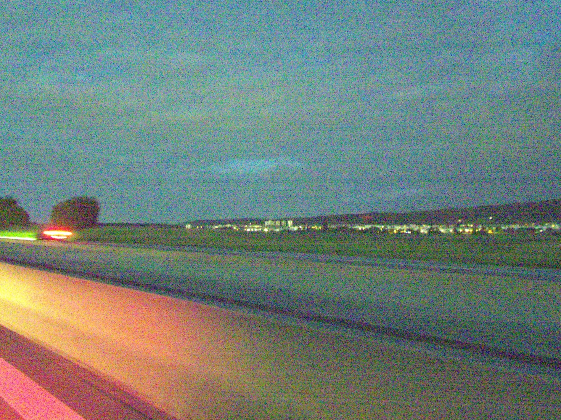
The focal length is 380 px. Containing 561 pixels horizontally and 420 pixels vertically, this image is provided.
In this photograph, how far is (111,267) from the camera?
964 centimetres

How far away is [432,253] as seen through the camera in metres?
22.8

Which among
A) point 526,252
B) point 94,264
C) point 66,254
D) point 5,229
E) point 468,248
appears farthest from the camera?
point 5,229

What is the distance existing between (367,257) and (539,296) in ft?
59.9

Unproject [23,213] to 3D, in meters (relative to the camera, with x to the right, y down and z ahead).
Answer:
(-51.77, 0.76, 72.41)

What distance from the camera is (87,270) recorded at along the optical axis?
33.2ft

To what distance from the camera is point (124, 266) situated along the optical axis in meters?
9.36

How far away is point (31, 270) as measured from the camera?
11.4m

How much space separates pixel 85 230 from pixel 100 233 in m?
8.28

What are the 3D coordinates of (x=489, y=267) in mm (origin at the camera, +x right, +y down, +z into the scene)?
(8908, 2411, 17165)

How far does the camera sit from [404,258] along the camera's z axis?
2096 centimetres

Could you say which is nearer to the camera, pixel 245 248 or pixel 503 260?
pixel 503 260

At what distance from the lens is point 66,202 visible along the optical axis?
56.0 metres

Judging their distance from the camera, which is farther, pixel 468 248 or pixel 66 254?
pixel 468 248

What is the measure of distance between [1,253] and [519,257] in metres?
24.0

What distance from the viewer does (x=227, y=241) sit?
101 feet

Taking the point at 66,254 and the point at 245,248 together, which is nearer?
the point at 66,254

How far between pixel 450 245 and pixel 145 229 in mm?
39242

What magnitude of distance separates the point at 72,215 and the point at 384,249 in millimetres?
47520

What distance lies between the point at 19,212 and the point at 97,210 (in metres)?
29.8

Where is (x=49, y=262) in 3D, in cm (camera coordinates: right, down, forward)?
(-755, 167, 1184)

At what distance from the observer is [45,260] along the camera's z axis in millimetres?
12050

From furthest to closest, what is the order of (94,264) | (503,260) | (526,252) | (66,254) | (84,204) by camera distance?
1. (84,204)
2. (526,252)
3. (503,260)
4. (66,254)
5. (94,264)
